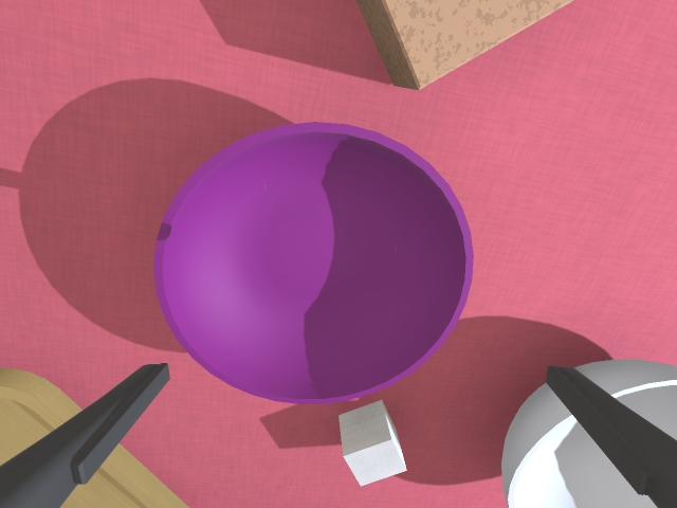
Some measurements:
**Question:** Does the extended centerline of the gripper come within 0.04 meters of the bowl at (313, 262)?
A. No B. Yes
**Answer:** B

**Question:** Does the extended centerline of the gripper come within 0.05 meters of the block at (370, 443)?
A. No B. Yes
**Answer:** A

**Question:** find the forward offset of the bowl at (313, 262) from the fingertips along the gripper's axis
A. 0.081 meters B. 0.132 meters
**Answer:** A

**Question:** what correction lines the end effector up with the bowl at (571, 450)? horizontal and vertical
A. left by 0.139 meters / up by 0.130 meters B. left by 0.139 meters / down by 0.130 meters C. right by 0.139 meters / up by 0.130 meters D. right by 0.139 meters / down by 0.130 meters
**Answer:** D

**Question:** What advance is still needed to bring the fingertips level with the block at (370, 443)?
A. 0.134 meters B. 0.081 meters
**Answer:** B

